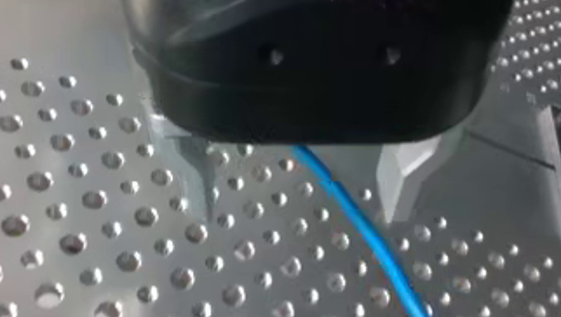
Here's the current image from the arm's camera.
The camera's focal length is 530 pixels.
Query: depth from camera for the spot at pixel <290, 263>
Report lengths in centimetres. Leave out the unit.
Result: 21.0
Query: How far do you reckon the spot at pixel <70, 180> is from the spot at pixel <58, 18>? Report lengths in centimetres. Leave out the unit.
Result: 8.7
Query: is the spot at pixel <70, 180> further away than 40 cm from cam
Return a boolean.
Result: False
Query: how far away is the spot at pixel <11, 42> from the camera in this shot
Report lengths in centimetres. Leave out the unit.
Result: 22.3
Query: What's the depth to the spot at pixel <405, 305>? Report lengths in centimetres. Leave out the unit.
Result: 22.0
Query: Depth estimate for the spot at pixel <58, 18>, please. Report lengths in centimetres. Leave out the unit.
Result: 24.0
